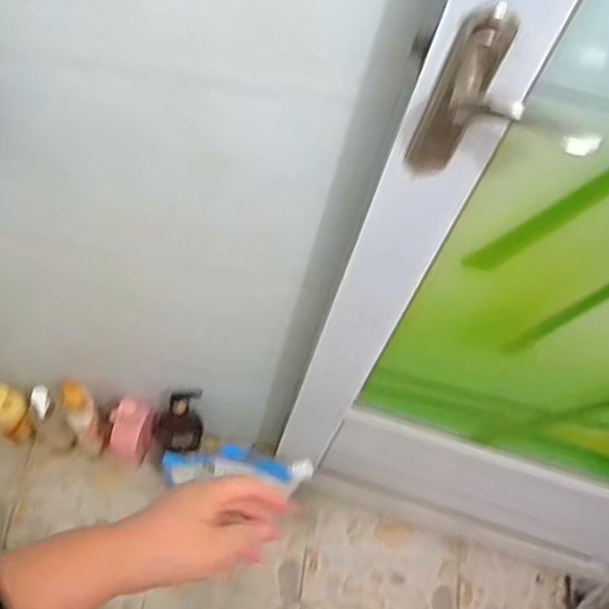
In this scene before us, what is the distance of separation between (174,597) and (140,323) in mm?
537

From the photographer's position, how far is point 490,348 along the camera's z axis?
883 mm

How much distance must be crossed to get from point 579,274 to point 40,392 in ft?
2.867

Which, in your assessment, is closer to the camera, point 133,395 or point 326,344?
point 326,344

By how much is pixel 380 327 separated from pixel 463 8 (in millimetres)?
411

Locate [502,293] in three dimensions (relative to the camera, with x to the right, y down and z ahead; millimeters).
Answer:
(215, -5, 804)

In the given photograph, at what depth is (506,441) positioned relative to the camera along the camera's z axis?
1013 millimetres

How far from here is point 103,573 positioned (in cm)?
36.5

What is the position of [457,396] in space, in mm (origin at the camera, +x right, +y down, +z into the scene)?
(211, 138, 997)

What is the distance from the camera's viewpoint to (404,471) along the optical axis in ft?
4.558

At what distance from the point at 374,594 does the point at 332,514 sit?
0.170 m

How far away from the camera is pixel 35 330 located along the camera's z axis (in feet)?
3.886

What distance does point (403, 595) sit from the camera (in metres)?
1.307

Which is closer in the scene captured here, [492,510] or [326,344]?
[326,344]

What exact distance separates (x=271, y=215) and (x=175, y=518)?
1.917ft

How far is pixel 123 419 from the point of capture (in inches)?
47.18

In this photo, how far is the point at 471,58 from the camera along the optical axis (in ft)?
1.797

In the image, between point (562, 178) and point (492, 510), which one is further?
point (492, 510)

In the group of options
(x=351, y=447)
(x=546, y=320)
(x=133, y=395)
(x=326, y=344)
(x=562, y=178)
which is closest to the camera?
(x=562, y=178)

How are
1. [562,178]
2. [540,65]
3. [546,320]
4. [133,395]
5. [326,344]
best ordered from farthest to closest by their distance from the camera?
1. [133,395]
2. [326,344]
3. [546,320]
4. [562,178]
5. [540,65]

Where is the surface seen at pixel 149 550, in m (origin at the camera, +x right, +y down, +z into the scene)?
(-0.095, 0.152, 0.384)

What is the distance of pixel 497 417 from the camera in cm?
98.5

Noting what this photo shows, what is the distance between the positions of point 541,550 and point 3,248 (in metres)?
1.136
